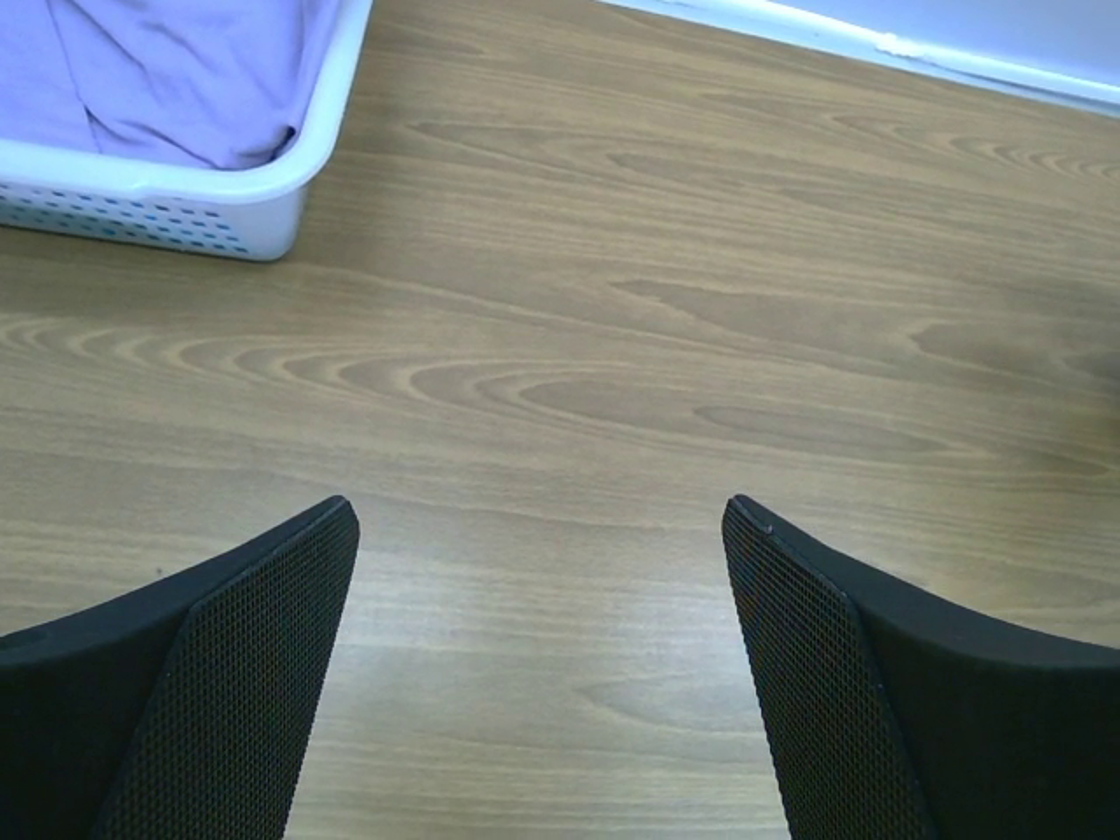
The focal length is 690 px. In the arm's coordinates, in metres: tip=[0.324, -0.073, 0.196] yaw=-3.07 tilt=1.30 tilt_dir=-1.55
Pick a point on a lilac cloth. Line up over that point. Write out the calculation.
Lilac cloth: pixel (193, 83)
Going straight down, the gripper lands at: (480, 621)
Error right in the picture ≈ -0.154 m
Error up in the picture ≈ 0.236 m
Picture right, in the arm's axes = (cos(yaw), sin(yaw)) = (cos(-3.07), sin(-3.07)) = (-0.997, -0.072)
Picture up, in the arm's axes = (-sin(yaw), cos(yaw)) = (0.072, -0.997)
Move = error right · picture right + error up · picture up = -0.154 · (-0.997, -0.072) + 0.236 · (0.072, -0.997) = (0.171, -0.224) m
New position = tip + move = (0.324, -0.073) + (0.171, -0.224) = (0.495, -0.297) m
Length of the move = √(0.171² + (-0.224)²) = 0.282 m
Lined up already (within 0.02 m)? 0.282 ≥ 0.02, so no
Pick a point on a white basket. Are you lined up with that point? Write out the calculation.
White basket: pixel (216, 223)
Going straight down, the gripper lands at: (480, 621)
Error right in the picture ≈ -0.131 m
Error up in the picture ≈ 0.163 m
Picture right, in the arm's axes = (cos(yaw), sin(yaw)) = (cos(-3.07), sin(-3.07)) = (-0.997, -0.072)
Picture up, in the arm's axes = (-sin(yaw), cos(yaw)) = (0.072, -0.997)
Move = error right · picture right + error up · picture up = -0.131 · (-0.997, -0.072) + 0.163 · (0.072, -0.997) = (0.142, -0.153) m
New position = tip + move = (0.324, -0.073) + (0.142, -0.153) = (0.466, -0.226) m
Length of the move = √(0.142² + (-0.153)²) = 0.209 m
Lined up (within 0.02 m)? 0.209 ≥ 0.02, so no
